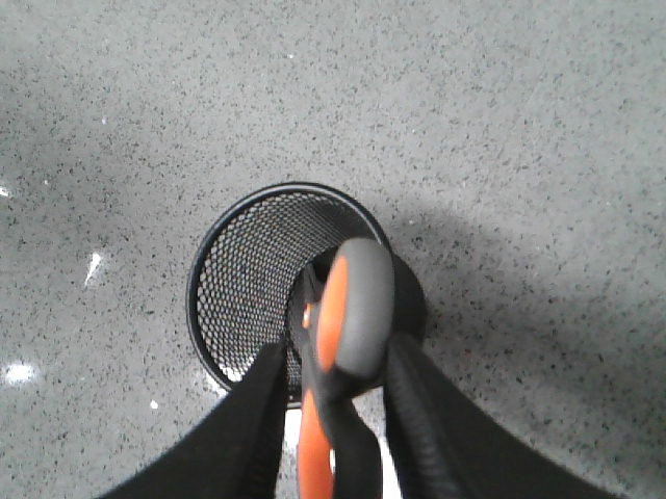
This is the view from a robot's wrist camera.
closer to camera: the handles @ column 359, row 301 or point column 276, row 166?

the handles @ column 359, row 301

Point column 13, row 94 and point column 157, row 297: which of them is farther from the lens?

point column 13, row 94

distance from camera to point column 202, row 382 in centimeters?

30.5 cm

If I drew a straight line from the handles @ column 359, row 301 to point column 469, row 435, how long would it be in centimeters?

3.4 cm

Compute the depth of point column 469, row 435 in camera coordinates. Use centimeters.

7.4 cm

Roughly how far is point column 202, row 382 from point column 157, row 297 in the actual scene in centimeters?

6.4 cm

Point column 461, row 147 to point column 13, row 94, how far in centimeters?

36.5 cm

